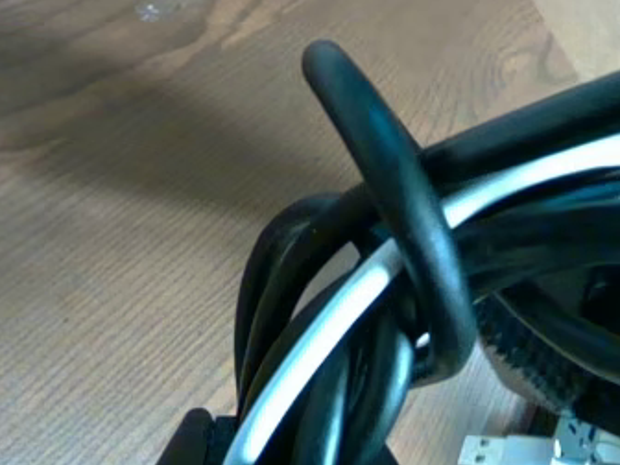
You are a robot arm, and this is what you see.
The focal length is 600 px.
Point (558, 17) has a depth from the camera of 77cm.
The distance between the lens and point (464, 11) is 65cm.
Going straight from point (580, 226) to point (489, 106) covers 58cm.
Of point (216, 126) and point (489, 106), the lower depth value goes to point (216, 126).
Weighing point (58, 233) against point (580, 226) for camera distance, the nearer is point (580, 226).
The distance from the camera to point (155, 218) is 34cm.
